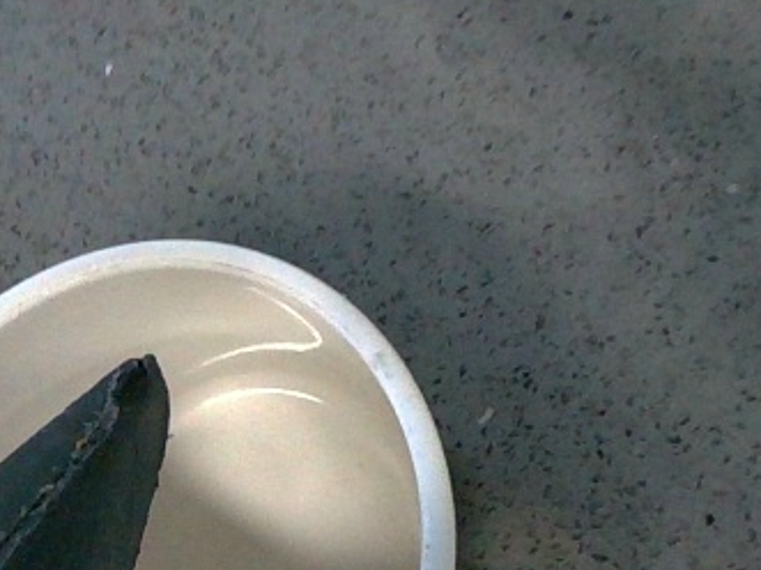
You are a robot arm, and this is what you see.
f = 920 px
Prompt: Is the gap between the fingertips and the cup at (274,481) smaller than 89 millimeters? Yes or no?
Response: No.

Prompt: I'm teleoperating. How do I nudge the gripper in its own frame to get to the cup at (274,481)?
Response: 47 millimeters to the left, 110 millimeters down, 81 millimeters forward.

